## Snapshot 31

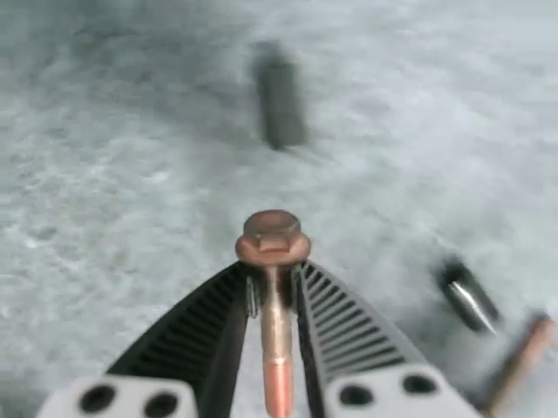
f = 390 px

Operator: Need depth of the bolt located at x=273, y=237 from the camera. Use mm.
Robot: The camera is 113 millimetres from the bolt located at x=273, y=237.
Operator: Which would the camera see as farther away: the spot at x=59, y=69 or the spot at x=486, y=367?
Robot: The spot at x=486, y=367 is deeper.
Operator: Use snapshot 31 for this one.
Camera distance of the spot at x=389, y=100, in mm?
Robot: Around 173 millimetres.
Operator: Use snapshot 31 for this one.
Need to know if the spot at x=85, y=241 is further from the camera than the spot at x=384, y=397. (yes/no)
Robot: yes
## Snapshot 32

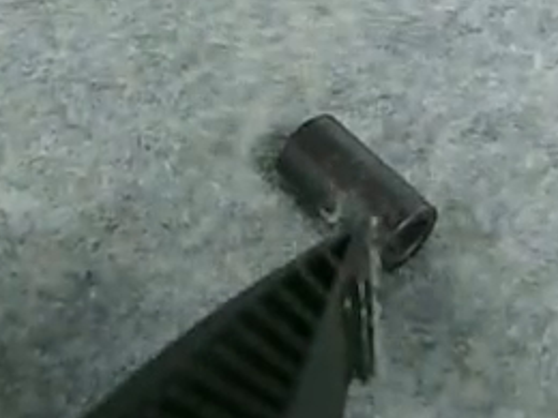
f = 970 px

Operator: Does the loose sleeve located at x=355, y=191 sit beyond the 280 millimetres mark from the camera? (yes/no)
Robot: no
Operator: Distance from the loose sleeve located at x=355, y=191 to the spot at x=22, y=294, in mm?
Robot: About 71 millimetres apart.
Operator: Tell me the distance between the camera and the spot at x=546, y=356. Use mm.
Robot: Roughly 191 millimetres from the viewpoint.
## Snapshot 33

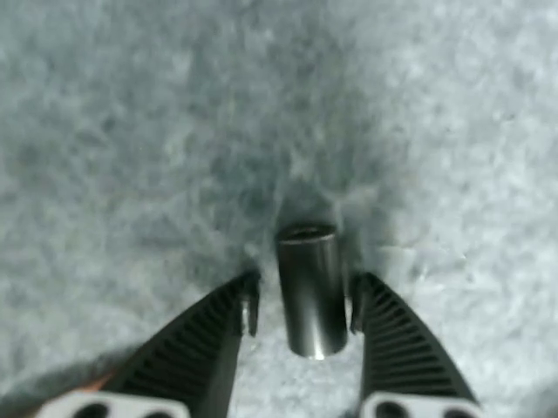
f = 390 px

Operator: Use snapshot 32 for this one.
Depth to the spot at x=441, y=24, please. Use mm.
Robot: It's roughly 241 millimetres from the lens.
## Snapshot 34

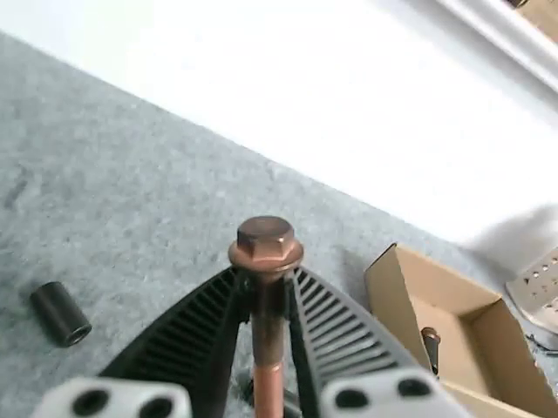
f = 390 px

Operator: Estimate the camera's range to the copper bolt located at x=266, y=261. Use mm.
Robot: Around 112 millimetres.
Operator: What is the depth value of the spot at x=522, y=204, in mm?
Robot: It's roughly 544 millimetres from the lens.
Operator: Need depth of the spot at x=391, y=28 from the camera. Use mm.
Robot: Close to 407 millimetres.
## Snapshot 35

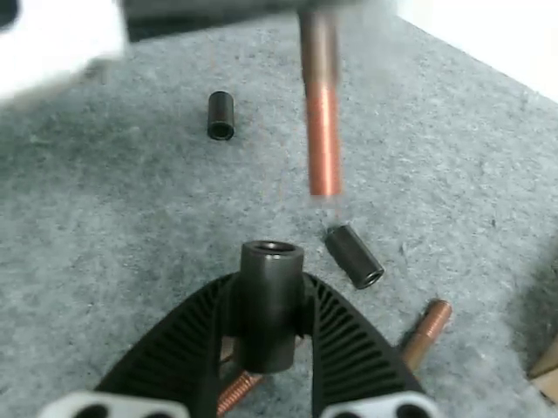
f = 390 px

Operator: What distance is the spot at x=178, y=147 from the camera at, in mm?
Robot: 257 millimetres or so.
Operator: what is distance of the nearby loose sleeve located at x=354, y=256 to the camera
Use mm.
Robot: It's about 212 millimetres away.
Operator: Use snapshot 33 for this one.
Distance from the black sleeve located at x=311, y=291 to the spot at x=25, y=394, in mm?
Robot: Looks like 76 millimetres.
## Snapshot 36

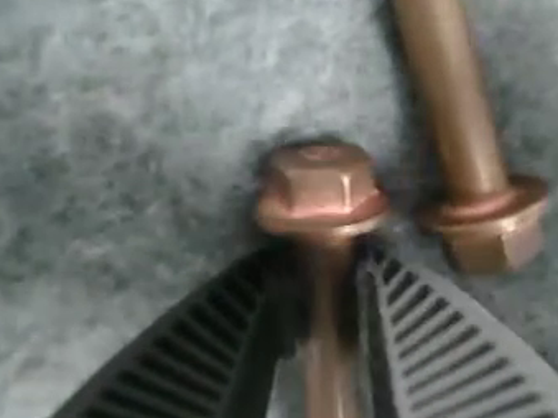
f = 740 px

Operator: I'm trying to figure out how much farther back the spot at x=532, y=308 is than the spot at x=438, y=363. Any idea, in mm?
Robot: Looks like 49 millimetres.
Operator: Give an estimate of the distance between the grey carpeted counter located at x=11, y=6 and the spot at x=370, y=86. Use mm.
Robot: approx 64 millimetres
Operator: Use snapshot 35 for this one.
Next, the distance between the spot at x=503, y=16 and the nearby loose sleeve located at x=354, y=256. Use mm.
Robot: Just about 319 millimetres.
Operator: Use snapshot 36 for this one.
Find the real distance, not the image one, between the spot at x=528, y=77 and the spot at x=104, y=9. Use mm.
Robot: ~76 millimetres
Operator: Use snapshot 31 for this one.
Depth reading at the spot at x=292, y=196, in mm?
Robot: I'd say 175 millimetres.
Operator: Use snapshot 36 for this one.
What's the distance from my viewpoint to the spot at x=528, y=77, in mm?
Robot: Around 132 millimetres.
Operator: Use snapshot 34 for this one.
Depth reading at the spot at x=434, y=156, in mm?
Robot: Approximately 495 millimetres.
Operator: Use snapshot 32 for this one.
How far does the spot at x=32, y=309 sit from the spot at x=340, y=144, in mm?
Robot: They're about 70 millimetres apart.
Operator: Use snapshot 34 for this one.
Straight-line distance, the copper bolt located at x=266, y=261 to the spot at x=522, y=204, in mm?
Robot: Just about 550 millimetres.
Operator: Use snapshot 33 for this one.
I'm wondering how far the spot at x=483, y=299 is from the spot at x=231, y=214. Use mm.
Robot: Somewhere around 69 millimetres.
